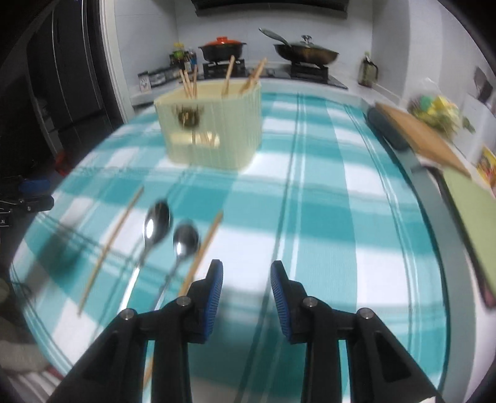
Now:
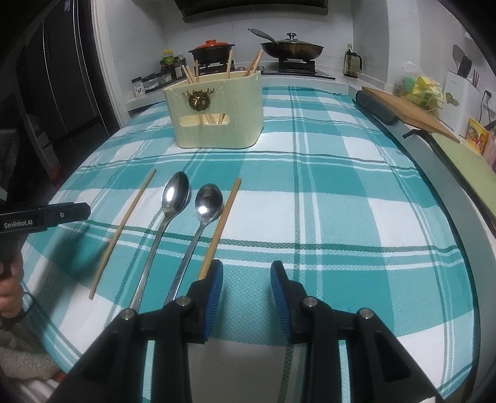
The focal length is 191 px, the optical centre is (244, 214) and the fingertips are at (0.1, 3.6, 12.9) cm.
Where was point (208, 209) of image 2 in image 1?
[183, 248]
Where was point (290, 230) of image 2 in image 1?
[263, 283]
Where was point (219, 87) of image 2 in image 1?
[209, 106]
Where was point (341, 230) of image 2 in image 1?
[317, 287]
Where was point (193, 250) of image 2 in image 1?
[168, 287]
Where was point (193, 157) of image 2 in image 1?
[180, 180]
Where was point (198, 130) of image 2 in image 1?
[188, 149]
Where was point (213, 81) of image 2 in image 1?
[203, 99]
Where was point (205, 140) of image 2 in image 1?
[195, 158]
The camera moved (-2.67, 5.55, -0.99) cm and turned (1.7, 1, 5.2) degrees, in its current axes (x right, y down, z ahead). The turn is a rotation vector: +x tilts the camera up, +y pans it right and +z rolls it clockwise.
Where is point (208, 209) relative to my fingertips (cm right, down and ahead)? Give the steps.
In image 1: (183, 248)
Lens distortion: small
With the camera's turn undone = (183, 248) rotated by (-1.7, -1, -5.2) degrees = (183, 260)
Parallax in y = 260 - 209 = 51 px
Pixels from centre = 260 - 214 = 46 px
Depth = (focal length * move down - pixels from centre * move ahead) / parallax = (191 * 5.55 - 46 * (-0.99)) / 51 = (1060.05 - (-45.54)) / 51 = 1105.59 / 51 = 21.7 cm
Right of the camera = (x - centre x) * depth / focal length = (208 - 244) * 21.7 / 191 = -4.1 cm
Down from the camera = (y - centre y) * depth / focal length = (209 - 214) * 21.7 / 191 = -0.6 cm
Offset = (right, down, depth) - fingertips = (-4.1, -0.6, 21.7) - (0.1, 3.6, 12.9) = (-4.2, -4.2, 8.8) cm
If I closed now, would that point be between the fingertips? no
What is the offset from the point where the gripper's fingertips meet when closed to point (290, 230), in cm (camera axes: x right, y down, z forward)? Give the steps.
In image 1: (263, 283)
Lens distortion: small
With the camera's turn undone = (263, 283) rotated by (-1.7, -1, -5.2) degrees = (266, 287)
Parallax in y = 287 - 230 = 57 px
Pixels from centre = 287 - 214 = 73 px
Depth = (focal length * move down - pixels from centre * move ahead) / parallax = (191 * 5.55 - 73 * (-0.99)) / 57 = (1060.05 - (-72.27)) / 57 = 1132.32 / 57 = 19.9 cm
Right of the camera = (x - centre x) * depth / focal length = (290 - 244) * 19.9 / 191 = 4.8 cm
Down from the camera = (y - centre y) * depth / focal length = (230 - 214) * 19.9 / 191 = 1.7 cm
Offset = (right, down, depth) - fingertips = (4.8, 1.7, 19.9) - (0.1, 3.6, 12.9) = (4.7, -1.9, 7.0) cm
If I closed now, would that point be between the fingertips? no
